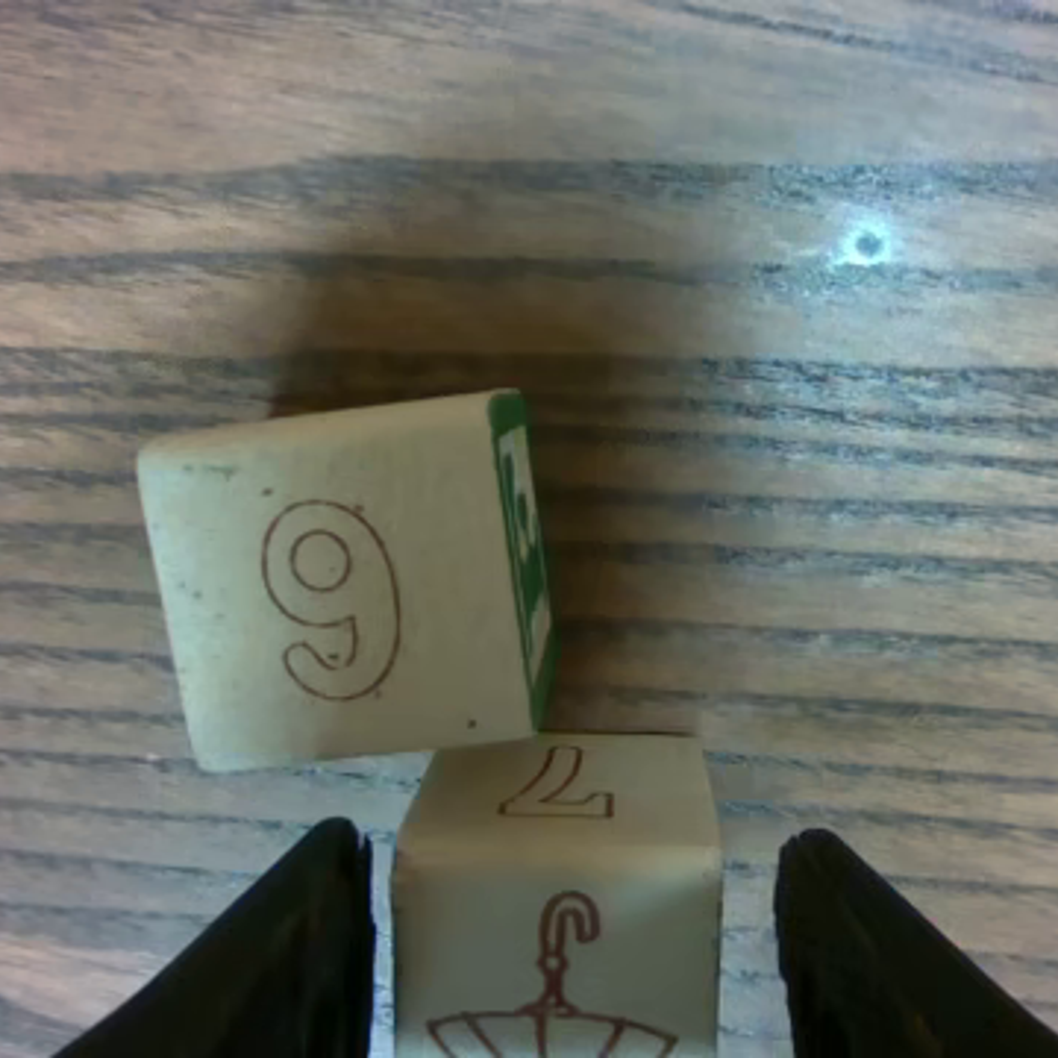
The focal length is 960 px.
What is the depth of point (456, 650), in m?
0.081
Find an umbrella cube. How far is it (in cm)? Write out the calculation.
Location: (559, 836)
Edges: (392, 896), (721, 896)
Apparent size = 721 − 392 = 329 px
Real size ≈ 2.9 cm
Distance = focal length × real size / apparent size = 960 × 2.9 / 329 = 8.5 cm
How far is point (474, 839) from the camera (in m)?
0.085
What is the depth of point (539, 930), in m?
0.084
